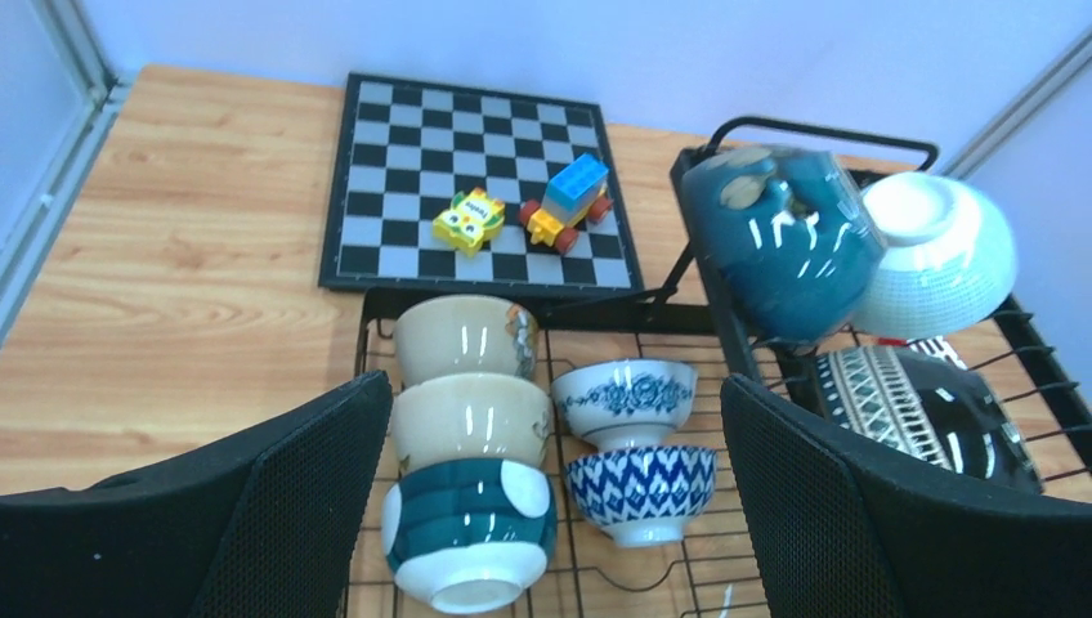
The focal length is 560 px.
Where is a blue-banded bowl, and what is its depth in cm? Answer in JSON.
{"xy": [643, 488], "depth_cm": 36.3}
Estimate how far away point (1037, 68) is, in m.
0.759
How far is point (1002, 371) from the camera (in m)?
0.665
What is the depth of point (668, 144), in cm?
76.2
